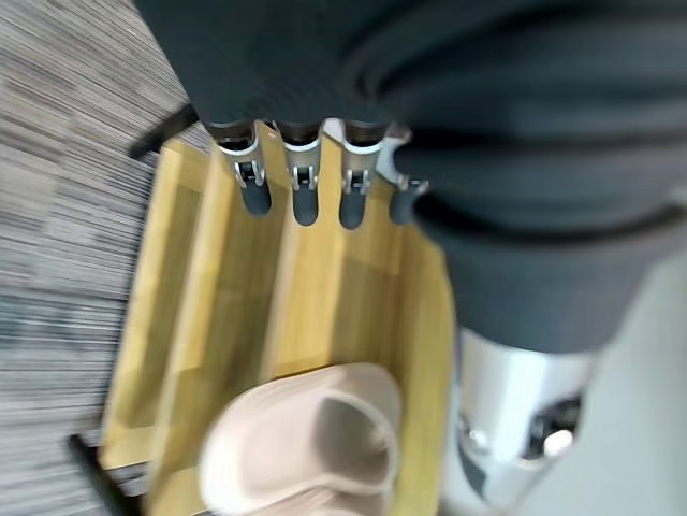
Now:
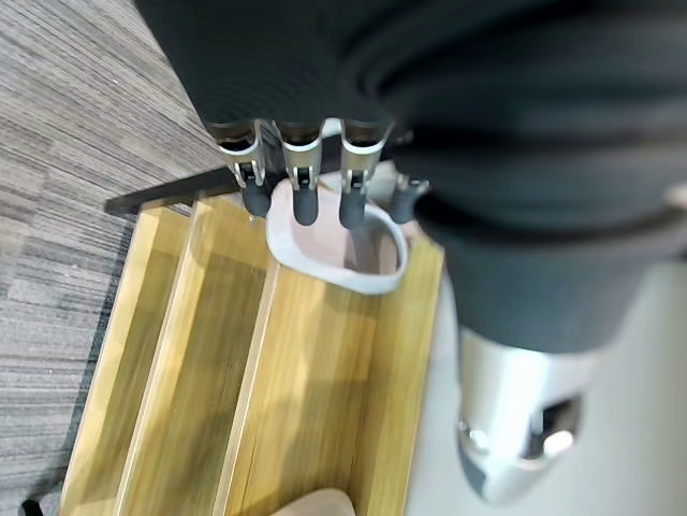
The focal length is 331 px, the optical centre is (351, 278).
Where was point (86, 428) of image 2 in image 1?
[127, 355]
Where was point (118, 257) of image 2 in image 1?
[142, 201]
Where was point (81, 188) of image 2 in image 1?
[104, 132]
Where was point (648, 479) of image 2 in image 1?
out of view
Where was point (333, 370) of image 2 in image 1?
[364, 258]
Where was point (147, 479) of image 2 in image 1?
[194, 378]
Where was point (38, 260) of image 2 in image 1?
[70, 200]
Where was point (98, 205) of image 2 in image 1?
[121, 150]
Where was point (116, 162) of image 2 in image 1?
[135, 109]
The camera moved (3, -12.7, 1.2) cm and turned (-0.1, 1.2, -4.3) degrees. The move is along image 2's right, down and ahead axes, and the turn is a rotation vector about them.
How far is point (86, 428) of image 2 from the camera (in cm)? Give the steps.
In image 1: (127, 355)
Lens distortion: small
Corrected for the turn = (127, 355) rotated by (0.1, -1.2, 4.3) degrees = (112, 338)
Shift in y = 338 - 428 = -90 px
Pixels from centre = 338 - 278 = 60 px
Depth = (focal length * move down - pixels from centre * move ahead) / shift = (331 * (-12.7) - 60 * 1.2) / (-90) = (-4203.7 - 72) / (-90) = -4275.7 / (-90) = 47.5 cm
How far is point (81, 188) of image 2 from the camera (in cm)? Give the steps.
In image 1: (104, 132)
Lens distortion: small
Corrected for the turn = (104, 132) rotated by (0.1, -1.2, 4.3) degrees = (105, 110)
Shift in y = 110 - 188 = -78 px
Pixels from centre = 110 - 278 = -168 px
Depth = (focal length * move down - pixels from centre * move ahead) / shift = (331 * (-12.7) - (-168) * 1.2) / (-78) = (-4203.7 - (-201.6)) / (-78) = -4002.1 / (-78) = 51.3 cm
